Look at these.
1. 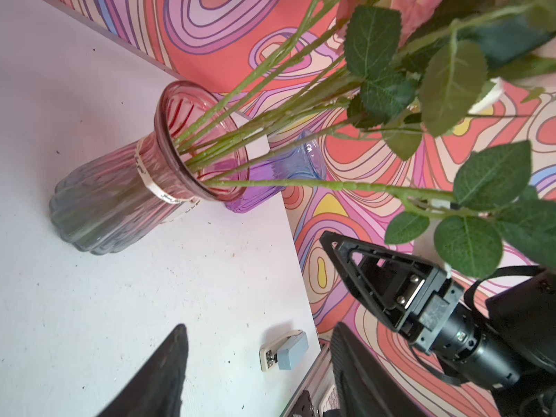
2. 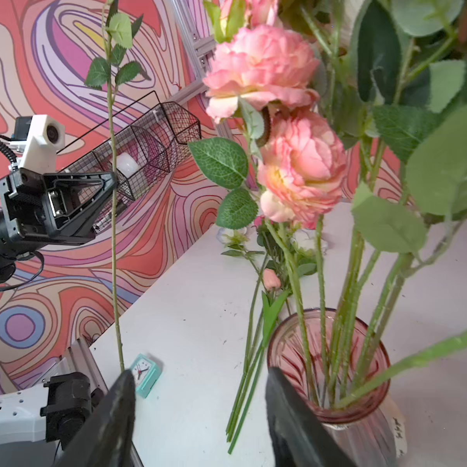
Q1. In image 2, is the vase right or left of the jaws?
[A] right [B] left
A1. A

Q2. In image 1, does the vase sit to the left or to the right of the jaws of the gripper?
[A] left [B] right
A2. A

